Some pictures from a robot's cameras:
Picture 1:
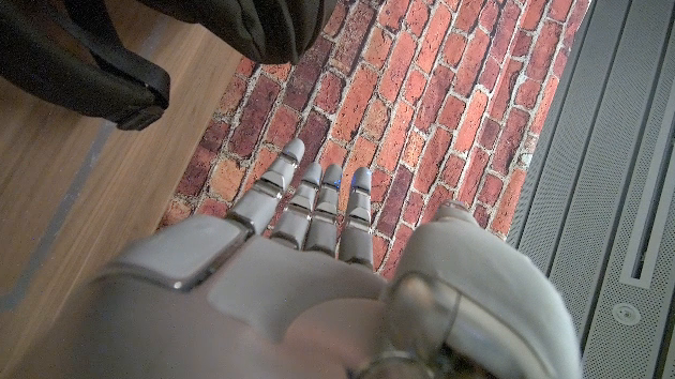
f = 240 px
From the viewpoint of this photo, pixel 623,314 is 87.0 cm away.
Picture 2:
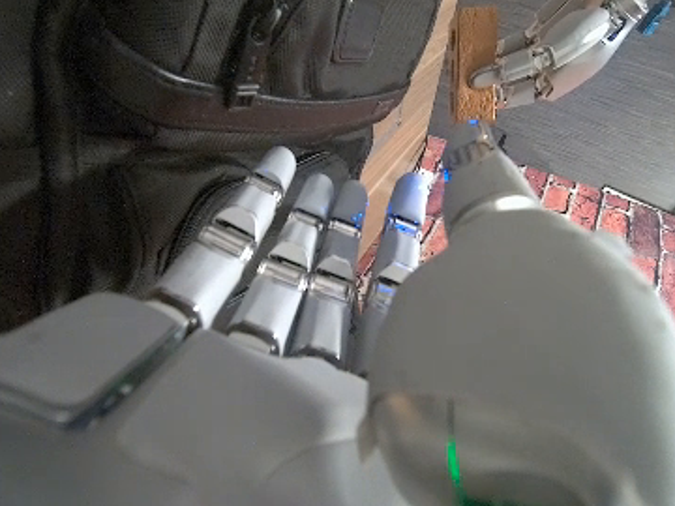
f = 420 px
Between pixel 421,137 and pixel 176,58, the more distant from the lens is pixel 421,137.
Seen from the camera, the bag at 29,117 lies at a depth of 15.1 cm.
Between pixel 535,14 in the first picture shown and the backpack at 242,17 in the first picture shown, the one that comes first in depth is the backpack at 242,17 in the first picture shown.
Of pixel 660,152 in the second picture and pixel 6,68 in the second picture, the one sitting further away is pixel 660,152 in the second picture.
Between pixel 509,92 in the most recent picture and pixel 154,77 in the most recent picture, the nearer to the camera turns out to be pixel 154,77 in the most recent picture.
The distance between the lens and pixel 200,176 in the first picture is 55.0 cm.
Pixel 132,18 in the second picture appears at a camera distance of 14.0 cm.
